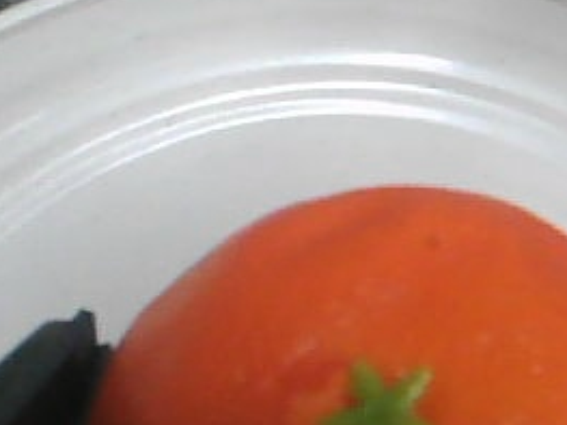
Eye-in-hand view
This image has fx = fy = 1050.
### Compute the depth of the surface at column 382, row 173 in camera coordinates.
The surface at column 382, row 173 sits 7.4 inches from the camera.

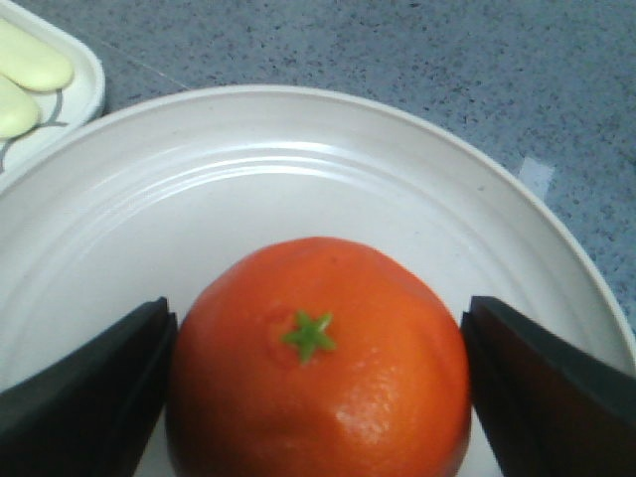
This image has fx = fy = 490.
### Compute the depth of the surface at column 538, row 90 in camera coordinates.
The surface at column 538, row 90 sits 9.4 inches from the camera.

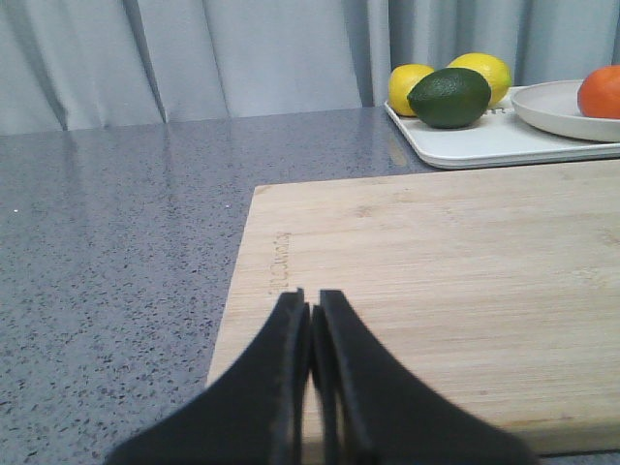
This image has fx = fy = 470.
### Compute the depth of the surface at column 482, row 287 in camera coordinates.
The surface at column 482, row 287 sits 9.1 inches from the camera.

